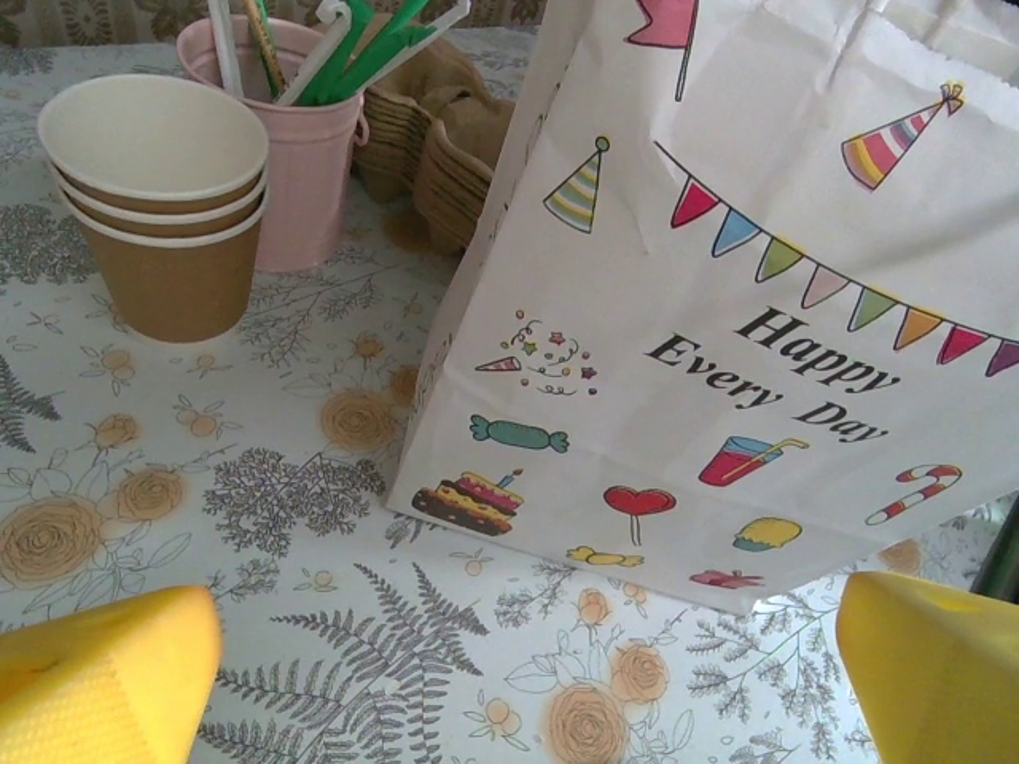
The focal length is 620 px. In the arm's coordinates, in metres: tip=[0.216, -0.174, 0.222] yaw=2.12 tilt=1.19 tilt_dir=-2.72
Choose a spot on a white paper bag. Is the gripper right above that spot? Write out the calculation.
White paper bag: pixel (766, 239)
Going straight down, the gripper lands: below the picture
Error right in the picture: about 0.066 m
Error up in the picture: about 0.102 m
Picture right, in the arm's axes = (cos(yaw), sin(yaw)) = (cos(2.12), sin(2.12)) = (-0.522, 0.853)
Picture up, in the arm's axes = (-sin(yaw), cos(yaw)) = (-0.853, -0.522)
Move = error right * picture right + error up * picture up = 0.066 * (-0.522, 0.853) + 0.102 * (-0.853, -0.522) = (-0.121, 0.003) m
Target = tip + move = (0.216, -0.174) + (-0.121, 0.003) = (0.095, -0.171) m
Length of the move = sqrt((-0.121)^2 + 0.003^2) = 0.121 m
Lined up (within 0.02 m)? 0.121 >= 0.02, so no
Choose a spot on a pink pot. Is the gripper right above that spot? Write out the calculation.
Pink pot: pixel (311, 144)
Going straight down, the gripper lands: below the picture
Error right in the picture: about -0.084 m
Error up in the picture: about 0.281 m
Picture right, in the arm's axes = (cos(yaw), sin(yaw)) = (cos(2.12), sin(2.12)) = (-0.522, 0.853)
Picture up, in the arm's axes = (-sin(yaw), cos(yaw)) = (-0.853, -0.522)
Move = error right * picture right + error up * picture up = -0.084 * (-0.522, 0.853) + 0.281 * (-0.853, -0.522) = (-0.196, -0.218) m
Target = tip + move = (0.216, -0.174) + (-0.196, -0.218) = (0.020, -0.392) m
Length of the move = sqrt((-0.196)^2 + (-0.218)^2) = 0.293 m
Lined up (within 0.02 m)? 0.293 >= 0.02, so no
